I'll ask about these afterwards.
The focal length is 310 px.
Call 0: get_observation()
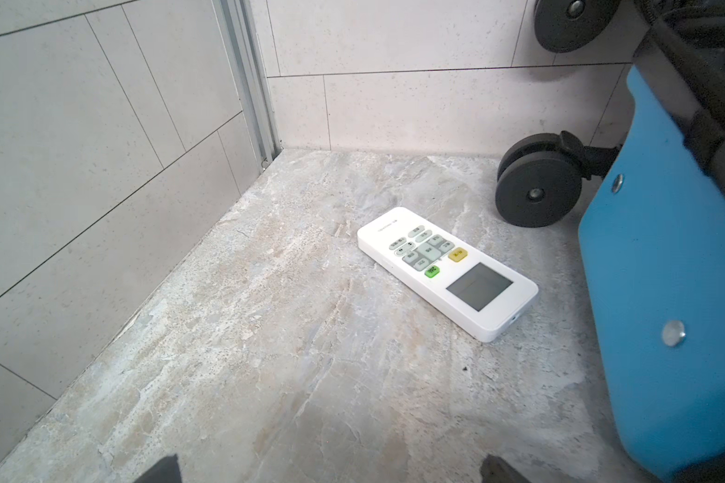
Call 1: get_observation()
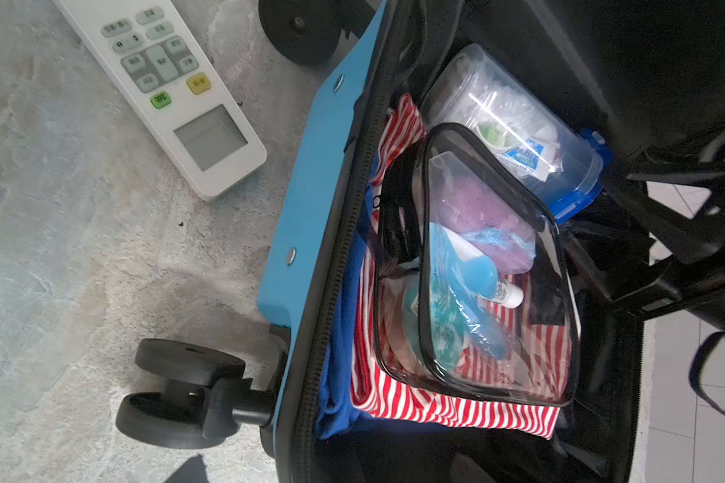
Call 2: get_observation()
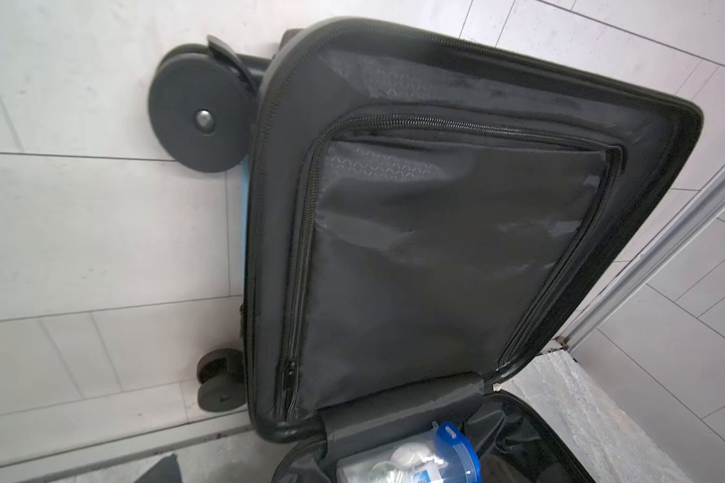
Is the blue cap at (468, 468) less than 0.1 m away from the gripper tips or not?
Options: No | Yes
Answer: No
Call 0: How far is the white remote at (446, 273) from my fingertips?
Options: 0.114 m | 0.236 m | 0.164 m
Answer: 0.164 m
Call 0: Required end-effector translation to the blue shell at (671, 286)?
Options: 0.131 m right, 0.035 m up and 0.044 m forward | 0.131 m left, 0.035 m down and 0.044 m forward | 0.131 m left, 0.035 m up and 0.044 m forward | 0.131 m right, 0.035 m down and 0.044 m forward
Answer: 0.131 m right, 0.035 m up and 0.044 m forward
